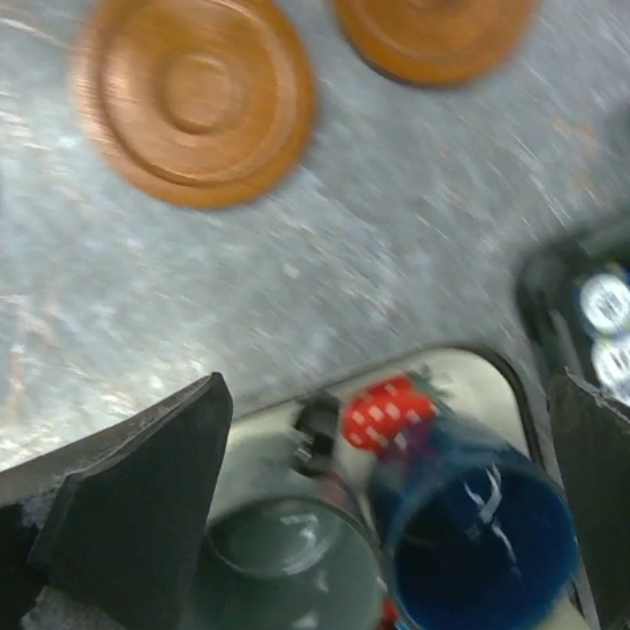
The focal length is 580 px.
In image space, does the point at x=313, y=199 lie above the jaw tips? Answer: yes
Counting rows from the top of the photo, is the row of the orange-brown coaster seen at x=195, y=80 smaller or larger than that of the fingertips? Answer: smaller
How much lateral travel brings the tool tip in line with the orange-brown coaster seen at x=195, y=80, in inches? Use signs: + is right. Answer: -3.7
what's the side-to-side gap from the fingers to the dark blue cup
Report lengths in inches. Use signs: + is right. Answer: 1.7
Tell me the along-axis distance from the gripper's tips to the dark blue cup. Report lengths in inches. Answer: 1.1
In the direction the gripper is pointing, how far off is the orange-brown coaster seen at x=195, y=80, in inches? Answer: 7.0
